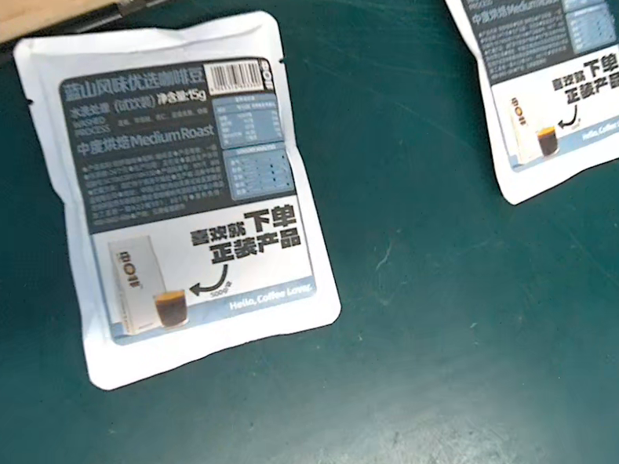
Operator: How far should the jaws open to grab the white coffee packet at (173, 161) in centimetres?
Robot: 9.0 cm or so.
